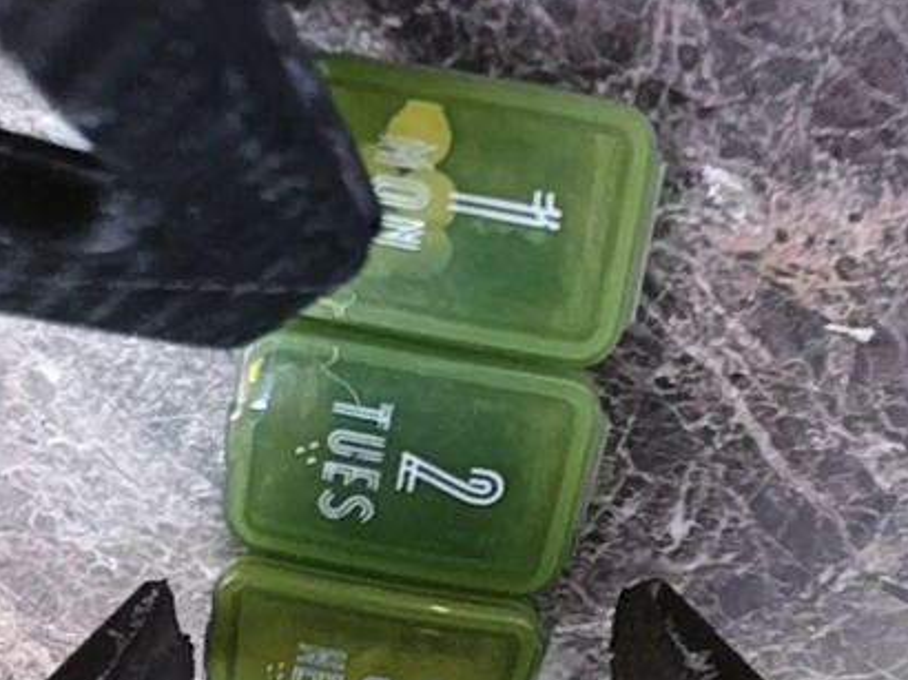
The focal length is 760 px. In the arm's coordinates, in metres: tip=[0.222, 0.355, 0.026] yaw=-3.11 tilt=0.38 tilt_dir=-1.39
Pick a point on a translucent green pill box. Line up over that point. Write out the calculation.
Translucent green pill box: pixel (517, 191)
Where the gripper would land: (403, 623)
Gap right in the image ~ 0.013 m
Gap up in the image ~ 0.057 m
Image right, in the arm's axes = (cos(yaw), sin(yaw)) = (cos(-3.11), sin(-3.11)) = (-1.000, -0.032)
Image up, in the arm's axes = (-sin(yaw), cos(yaw)) = (0.032, -1.000)
Move = gap right * image right + gap up * image up = 0.013 * (-1.000, -0.032) + 0.057 * (0.032, -1.000) = (-0.011, -0.057) m
Target = tip + move = (0.222, 0.355) + (-0.011, -0.057) = (0.211, 0.298) m
Length of the move = sqrt((-0.011)**2 + (-0.057)**2) = 0.058 m
Already lined up (within 0.02 m)? 0.058 >= 0.02, so no
